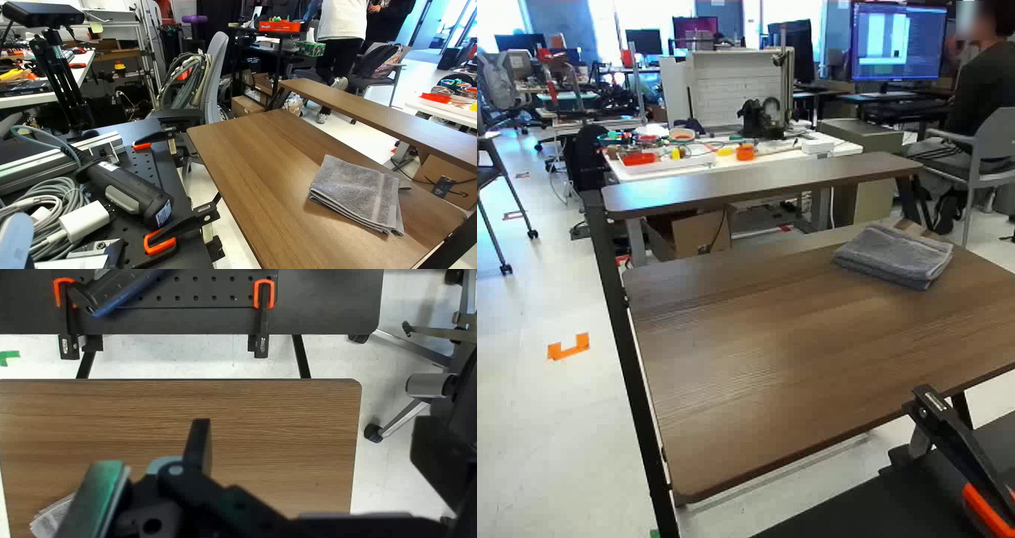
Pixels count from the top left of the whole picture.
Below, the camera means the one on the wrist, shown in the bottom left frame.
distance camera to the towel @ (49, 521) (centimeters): 66.3
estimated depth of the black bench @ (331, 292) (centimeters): 51.0
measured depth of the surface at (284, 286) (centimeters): 50.6
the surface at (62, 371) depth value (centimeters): 128.5
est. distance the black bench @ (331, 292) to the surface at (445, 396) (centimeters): 43.7
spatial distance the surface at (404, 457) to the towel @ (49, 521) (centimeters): 119.2
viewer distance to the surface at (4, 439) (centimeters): 64.7
